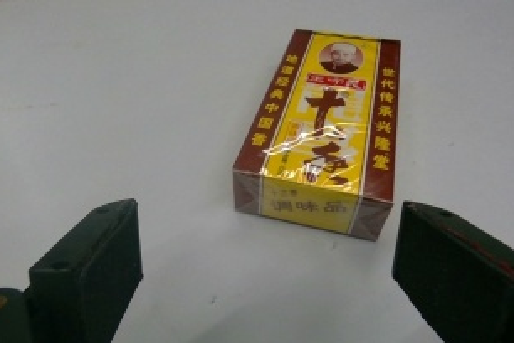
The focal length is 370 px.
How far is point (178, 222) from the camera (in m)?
0.152
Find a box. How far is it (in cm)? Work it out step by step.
Pixel: (314, 163)
Edge pixels: (252, 125), (396, 141)
Size in the image = √((396 - 252)² + (141 - 125)²) = 145 px
True size ≈ 5.7 cm
Depth = focal length × true size / size in the image = 370 × 5.7 / 145 = 14.5 cm
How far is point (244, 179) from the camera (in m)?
0.138
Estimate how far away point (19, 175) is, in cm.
17.2
